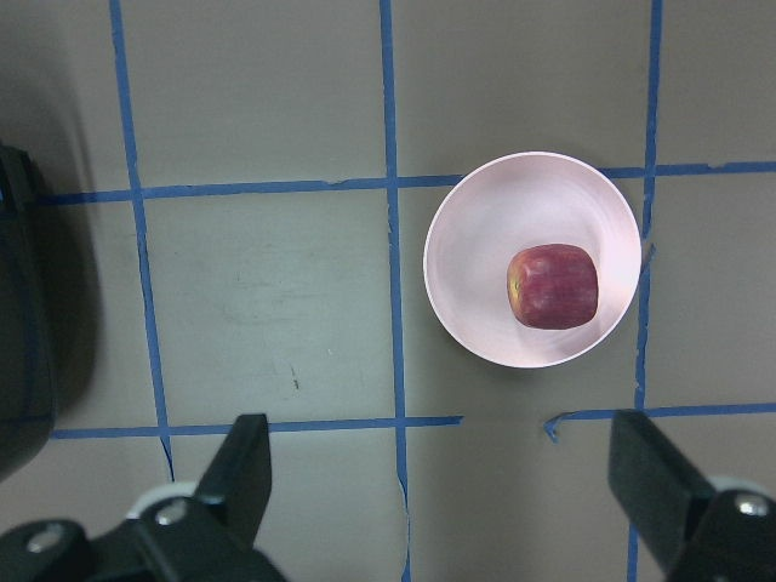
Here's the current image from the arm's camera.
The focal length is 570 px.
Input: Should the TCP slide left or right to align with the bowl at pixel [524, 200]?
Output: Right.
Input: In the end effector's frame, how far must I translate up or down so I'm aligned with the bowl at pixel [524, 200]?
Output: Up: 4.3 centimeters.
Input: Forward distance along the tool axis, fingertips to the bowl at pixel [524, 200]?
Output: 38.2 centimeters.
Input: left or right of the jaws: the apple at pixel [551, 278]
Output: Right.
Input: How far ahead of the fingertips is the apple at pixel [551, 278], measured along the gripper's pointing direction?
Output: 30.9 centimeters.
